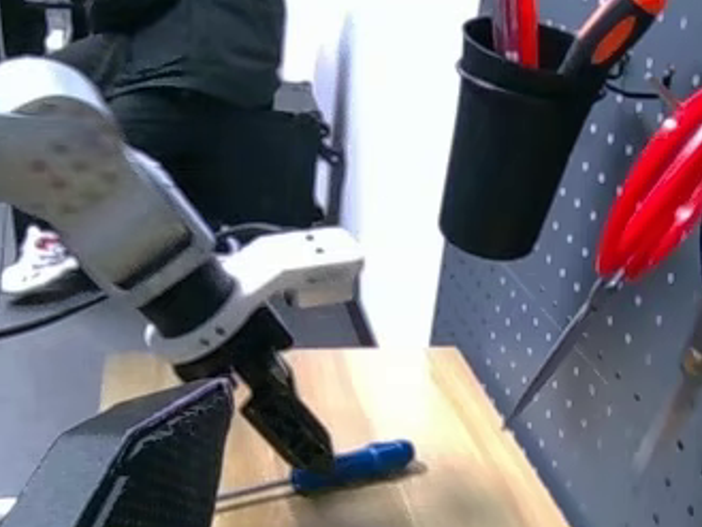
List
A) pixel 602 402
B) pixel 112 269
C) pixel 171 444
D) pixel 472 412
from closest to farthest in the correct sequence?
pixel 171 444 → pixel 112 269 → pixel 602 402 → pixel 472 412

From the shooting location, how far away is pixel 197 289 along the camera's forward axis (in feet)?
1.420

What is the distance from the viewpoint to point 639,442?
0.459m

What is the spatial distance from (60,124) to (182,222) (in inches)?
2.86

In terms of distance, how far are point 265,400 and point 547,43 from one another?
0.243 meters

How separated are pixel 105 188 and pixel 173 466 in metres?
0.326

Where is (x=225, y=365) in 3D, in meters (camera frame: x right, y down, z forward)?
(-0.067, 0.055, 0.458)

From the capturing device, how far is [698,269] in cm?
39.7

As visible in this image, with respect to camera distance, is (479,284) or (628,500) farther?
(479,284)

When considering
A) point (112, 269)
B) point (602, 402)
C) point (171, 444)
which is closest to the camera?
point (171, 444)

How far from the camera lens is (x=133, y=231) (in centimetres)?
40.7

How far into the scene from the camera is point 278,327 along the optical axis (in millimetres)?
461

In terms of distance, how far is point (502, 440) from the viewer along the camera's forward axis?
0.610 metres

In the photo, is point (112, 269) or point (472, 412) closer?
point (112, 269)

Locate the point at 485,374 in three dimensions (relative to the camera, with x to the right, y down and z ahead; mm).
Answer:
(113, 93, 697)

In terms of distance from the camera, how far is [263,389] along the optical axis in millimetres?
467

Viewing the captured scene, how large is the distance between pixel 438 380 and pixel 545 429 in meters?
0.122

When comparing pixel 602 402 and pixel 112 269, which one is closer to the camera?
pixel 112 269

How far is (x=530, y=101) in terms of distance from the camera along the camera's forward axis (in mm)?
415

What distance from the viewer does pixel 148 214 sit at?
40.7cm

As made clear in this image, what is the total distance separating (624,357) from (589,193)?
0.347 ft

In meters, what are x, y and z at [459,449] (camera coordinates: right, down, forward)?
(0.078, 0.134, 0.595)

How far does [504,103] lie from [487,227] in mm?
75
